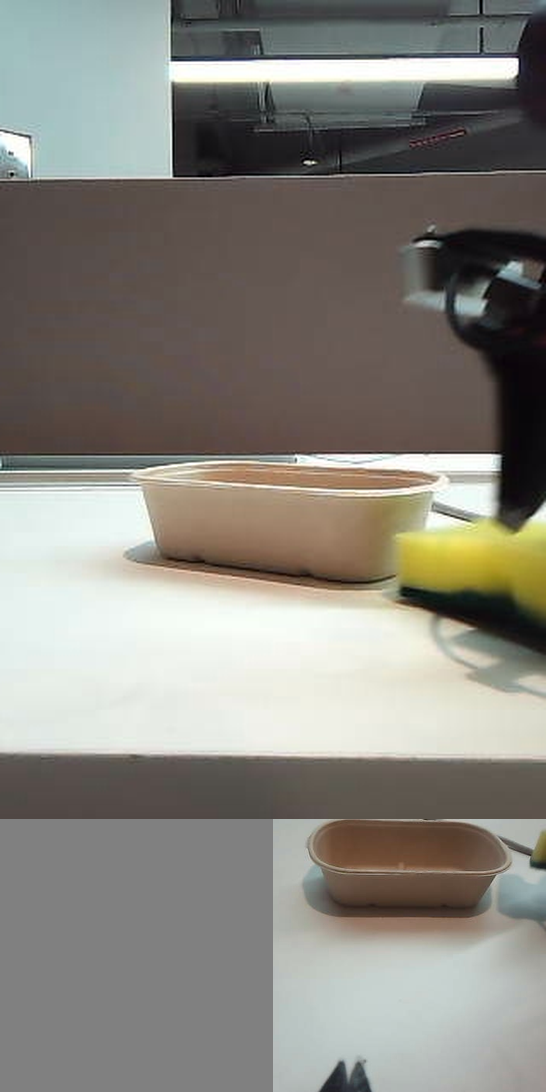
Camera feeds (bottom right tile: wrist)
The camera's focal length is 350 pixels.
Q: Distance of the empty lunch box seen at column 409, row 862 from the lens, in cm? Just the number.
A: 38.4
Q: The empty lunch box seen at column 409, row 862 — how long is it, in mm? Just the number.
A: 171
